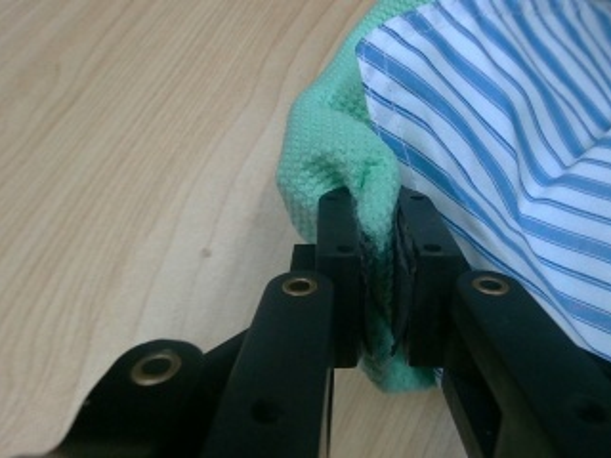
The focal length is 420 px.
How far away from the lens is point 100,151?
0.620 feet

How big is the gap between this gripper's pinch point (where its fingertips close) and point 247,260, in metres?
0.065

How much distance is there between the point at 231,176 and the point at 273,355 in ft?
0.413

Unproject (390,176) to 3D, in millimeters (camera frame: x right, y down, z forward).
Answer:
(18, -11, 87)

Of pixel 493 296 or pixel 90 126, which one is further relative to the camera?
pixel 90 126

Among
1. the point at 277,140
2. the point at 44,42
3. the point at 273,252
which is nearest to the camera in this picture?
the point at 273,252

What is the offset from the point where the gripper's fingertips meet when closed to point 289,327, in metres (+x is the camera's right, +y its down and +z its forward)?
(-0.022, 0.013, -0.046)

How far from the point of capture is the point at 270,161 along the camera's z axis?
0.577ft

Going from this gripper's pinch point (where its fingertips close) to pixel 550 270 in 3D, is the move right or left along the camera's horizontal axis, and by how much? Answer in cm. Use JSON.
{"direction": "right", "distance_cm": 5.3}

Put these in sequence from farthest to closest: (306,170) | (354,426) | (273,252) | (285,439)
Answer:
1. (273,252)
2. (354,426)
3. (306,170)
4. (285,439)

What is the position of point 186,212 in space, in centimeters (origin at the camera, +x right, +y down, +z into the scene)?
(-4.7, -0.7, 17.2)

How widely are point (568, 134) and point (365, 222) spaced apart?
90 millimetres

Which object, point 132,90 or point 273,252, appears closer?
point 273,252

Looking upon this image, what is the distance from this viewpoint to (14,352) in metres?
0.158

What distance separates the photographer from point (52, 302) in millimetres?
164

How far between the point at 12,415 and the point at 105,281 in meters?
0.052

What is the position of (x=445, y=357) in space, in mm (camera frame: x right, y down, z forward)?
(26, 24, 76)

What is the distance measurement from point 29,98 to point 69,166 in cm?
4.9

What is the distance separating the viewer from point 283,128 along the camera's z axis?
0.182 metres

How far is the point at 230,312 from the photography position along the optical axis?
15.3cm

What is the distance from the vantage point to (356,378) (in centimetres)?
13.8

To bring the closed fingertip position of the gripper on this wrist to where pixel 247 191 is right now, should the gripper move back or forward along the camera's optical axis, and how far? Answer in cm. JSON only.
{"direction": "forward", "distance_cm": 6.1}

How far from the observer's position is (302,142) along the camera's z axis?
94mm

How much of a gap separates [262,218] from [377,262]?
0.087 meters

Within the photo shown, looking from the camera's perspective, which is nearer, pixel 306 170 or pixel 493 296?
pixel 493 296

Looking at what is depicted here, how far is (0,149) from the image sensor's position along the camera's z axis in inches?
7.74

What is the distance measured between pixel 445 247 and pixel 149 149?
0.496 feet
